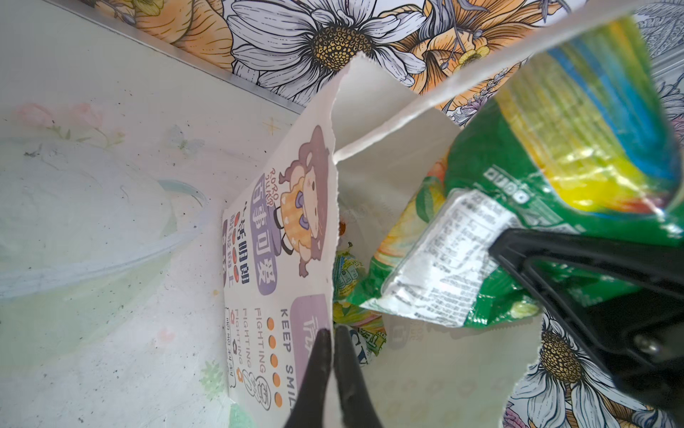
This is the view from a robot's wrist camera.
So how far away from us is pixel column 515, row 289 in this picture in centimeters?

approx. 12.2cm

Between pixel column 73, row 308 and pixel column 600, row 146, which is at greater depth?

pixel column 73, row 308

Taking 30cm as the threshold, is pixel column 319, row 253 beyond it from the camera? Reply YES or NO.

NO

